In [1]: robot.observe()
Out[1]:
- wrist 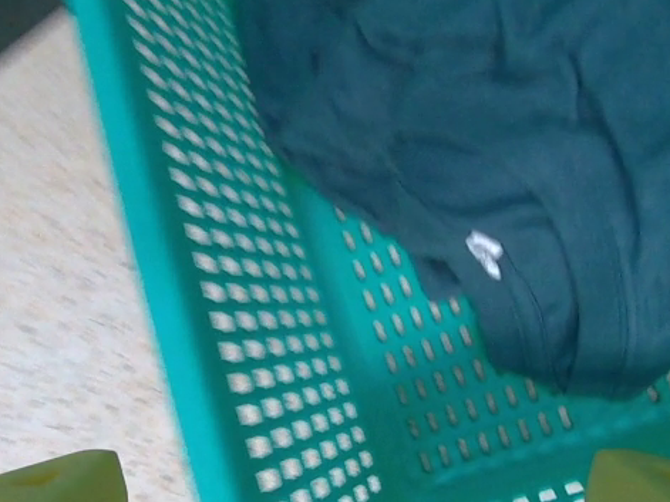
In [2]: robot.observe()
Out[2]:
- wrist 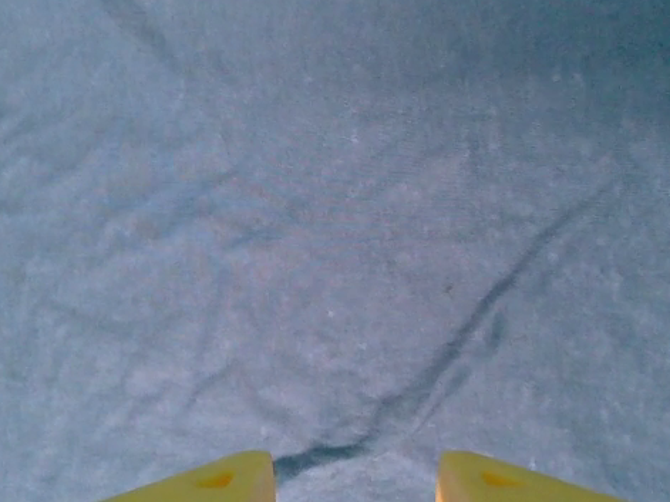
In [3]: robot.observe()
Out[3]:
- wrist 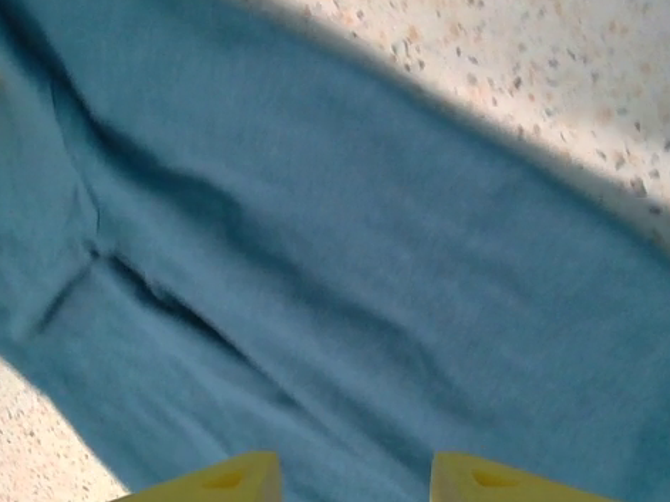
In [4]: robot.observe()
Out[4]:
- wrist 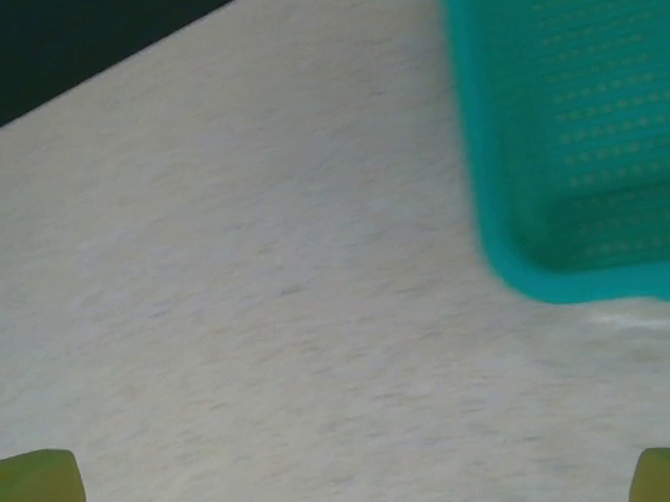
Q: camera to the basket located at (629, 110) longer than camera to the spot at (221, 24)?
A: No.
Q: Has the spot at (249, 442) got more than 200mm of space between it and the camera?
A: Yes.
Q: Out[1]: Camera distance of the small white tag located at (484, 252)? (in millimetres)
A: Around 217mm.
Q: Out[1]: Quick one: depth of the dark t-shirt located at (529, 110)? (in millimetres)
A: Around 213mm.
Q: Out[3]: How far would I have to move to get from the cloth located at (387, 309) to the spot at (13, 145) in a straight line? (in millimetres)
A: Around 207mm.
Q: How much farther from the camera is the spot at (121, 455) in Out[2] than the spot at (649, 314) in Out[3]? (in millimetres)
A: 110mm.
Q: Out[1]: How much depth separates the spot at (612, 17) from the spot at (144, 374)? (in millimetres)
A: Around 82mm.
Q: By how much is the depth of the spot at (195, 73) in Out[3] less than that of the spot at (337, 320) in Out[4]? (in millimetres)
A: 146mm.
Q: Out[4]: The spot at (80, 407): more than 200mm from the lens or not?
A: Yes.
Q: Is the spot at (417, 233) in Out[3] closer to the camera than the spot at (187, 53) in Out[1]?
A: Yes.
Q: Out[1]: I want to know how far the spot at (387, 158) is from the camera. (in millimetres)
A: Around 251mm.
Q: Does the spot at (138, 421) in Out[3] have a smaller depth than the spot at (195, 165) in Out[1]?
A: No.
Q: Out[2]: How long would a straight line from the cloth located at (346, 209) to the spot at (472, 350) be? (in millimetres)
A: Around 66mm.
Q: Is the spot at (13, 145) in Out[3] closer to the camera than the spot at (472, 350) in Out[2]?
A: No.
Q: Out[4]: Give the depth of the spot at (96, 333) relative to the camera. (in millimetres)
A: Around 433mm.
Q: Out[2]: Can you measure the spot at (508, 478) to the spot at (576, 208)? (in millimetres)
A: Around 113mm.
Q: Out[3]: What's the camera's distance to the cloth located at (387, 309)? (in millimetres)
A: Around 191mm.
